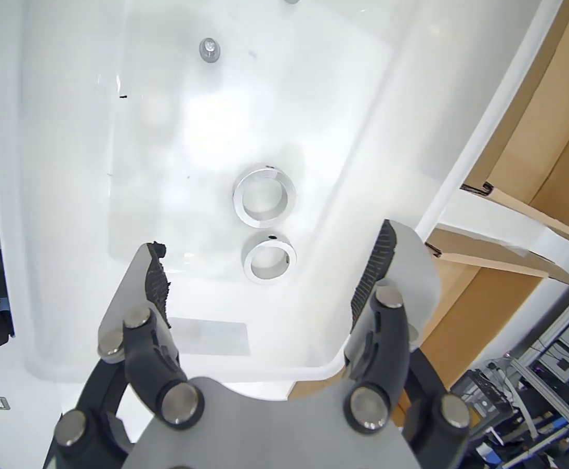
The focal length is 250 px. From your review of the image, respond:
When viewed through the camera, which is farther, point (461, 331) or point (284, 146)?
point (461, 331)

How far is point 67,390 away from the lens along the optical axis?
0.259 m

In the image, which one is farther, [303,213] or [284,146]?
[303,213]

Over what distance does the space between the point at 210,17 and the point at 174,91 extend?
0.049 m

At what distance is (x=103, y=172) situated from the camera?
169mm

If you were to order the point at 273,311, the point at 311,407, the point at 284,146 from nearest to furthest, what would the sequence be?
the point at 311,407 → the point at 284,146 → the point at 273,311

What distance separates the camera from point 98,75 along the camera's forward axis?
0.142 m

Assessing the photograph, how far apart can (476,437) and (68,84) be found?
3.528m

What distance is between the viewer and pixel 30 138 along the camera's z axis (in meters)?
0.147

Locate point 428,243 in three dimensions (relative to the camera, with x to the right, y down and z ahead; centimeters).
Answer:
(12.0, 0.8, 21.2)

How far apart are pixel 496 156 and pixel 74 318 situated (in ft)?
1.223

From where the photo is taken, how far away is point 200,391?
0.059 metres

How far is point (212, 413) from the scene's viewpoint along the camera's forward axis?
0.055 meters

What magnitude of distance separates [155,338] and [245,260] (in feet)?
0.476

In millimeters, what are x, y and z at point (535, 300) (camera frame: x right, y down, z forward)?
(2148, 571, 2054)

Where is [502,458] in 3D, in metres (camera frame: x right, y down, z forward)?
(2.146, 2.196, 2.229)

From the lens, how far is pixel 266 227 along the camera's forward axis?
0.714ft

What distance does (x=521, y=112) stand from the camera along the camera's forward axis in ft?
0.531

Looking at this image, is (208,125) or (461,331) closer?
(208,125)

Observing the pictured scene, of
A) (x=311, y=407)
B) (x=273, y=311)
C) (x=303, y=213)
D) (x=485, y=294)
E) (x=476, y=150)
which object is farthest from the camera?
(x=485, y=294)

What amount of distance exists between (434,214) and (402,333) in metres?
0.092

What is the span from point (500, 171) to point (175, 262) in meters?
0.352

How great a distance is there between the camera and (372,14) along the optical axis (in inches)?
6.54
